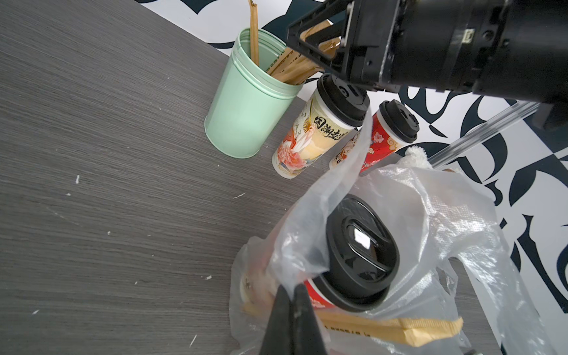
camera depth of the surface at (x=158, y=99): 34.6 cm
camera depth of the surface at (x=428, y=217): 18.4 cm
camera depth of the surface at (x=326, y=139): 32.0 cm
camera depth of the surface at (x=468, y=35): 13.3 cm
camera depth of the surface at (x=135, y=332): 20.9 cm
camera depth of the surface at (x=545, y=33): 11.8 cm
